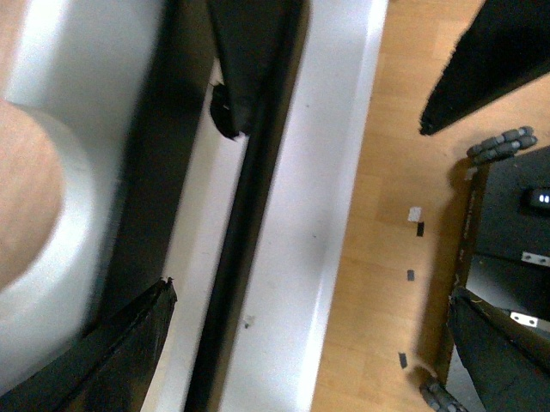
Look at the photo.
Can you see if the handle at [245, 223] is left of the fingertips?
Yes.
Teleop check: in the wrist view, should I jog up or down to line up with the handle at [245, 223], and how far?
About 1.0 in up.
